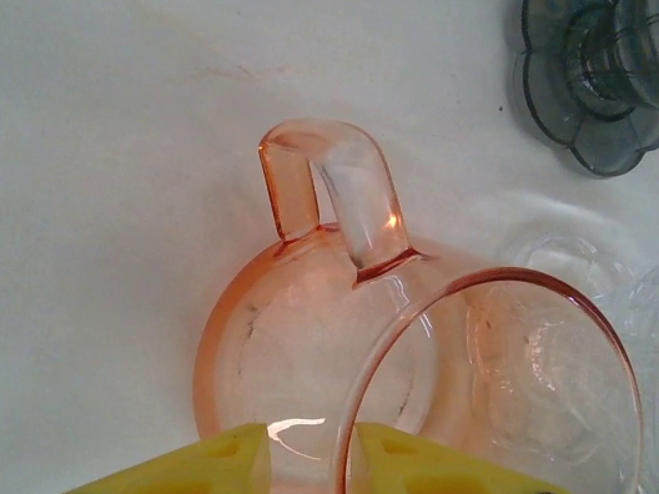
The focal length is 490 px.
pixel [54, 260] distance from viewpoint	6 inches
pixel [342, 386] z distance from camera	7 inches
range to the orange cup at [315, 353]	7 inches
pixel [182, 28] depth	6 inches
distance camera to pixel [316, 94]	7 inches
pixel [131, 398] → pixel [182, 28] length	5 inches
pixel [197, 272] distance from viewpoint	6 inches
